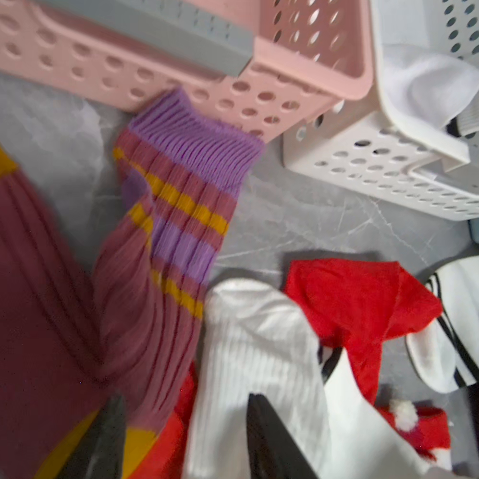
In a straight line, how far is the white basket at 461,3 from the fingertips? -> 43.7 cm
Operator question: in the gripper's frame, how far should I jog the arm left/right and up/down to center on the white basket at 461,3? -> 27.0 cm to the right, 13.1 cm up
